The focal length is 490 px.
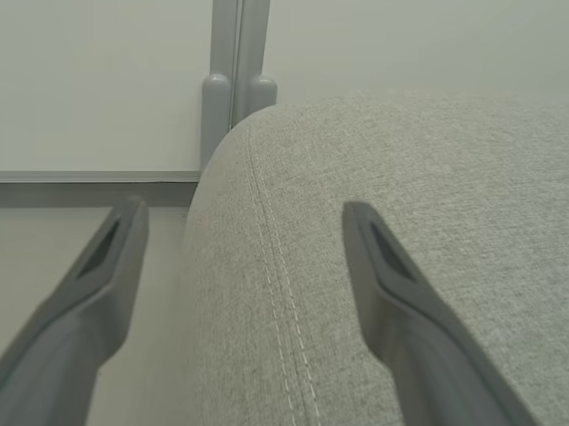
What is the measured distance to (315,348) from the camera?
0.18 m

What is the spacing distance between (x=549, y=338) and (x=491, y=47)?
656 mm

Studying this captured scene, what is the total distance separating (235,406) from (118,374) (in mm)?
393

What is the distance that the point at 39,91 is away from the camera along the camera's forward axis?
62.6 centimetres

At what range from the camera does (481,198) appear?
236 mm

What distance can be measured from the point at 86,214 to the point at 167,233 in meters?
0.14

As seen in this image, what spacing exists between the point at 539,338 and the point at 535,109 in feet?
0.69

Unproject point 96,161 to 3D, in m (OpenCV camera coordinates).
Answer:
(-0.284, -0.076, 0.706)

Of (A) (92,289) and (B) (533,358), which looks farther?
(B) (533,358)

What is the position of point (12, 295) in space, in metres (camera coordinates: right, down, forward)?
(-0.349, 0.107, 0.598)

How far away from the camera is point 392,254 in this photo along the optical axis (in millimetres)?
96

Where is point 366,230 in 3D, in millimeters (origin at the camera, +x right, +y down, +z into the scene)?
(16, 3, 102)

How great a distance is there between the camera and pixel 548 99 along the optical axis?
360 millimetres

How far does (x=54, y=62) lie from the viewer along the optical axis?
0.61 meters

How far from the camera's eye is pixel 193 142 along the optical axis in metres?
0.72

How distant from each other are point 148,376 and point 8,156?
38.9cm

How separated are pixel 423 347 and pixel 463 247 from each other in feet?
0.46

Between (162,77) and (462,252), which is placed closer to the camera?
(462,252)

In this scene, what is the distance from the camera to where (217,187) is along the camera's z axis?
1.048 feet

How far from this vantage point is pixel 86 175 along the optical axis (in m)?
0.72

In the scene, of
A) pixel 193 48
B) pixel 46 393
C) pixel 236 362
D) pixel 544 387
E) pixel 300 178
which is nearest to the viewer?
pixel 46 393

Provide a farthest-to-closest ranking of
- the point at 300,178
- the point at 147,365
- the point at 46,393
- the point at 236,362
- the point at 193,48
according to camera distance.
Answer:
1. the point at 193,48
2. the point at 147,365
3. the point at 300,178
4. the point at 236,362
5. the point at 46,393

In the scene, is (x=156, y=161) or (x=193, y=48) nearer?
(x=193, y=48)
